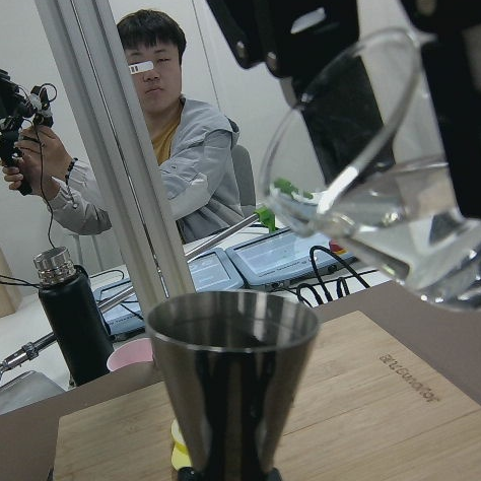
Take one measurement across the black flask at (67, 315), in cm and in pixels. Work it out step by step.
Physical span ≈ 6.7 cm
Endpoints: (49, 323), (95, 304)
Span in pixels = sqrt((95 - 49)^2 + (323 - 304)^2) = 50 px
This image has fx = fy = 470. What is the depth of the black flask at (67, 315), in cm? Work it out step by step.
Depth = focal length * physical span / span in pixels = 470 * 6.7 / 50 = 63.0 cm
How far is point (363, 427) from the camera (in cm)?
35.3
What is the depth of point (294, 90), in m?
0.16
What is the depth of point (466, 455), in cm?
30.9
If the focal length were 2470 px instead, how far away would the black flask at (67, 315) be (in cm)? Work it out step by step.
Depth = focal length * physical span / span in pixels = 2470 * 6.7 / 50 = 331.0 cm
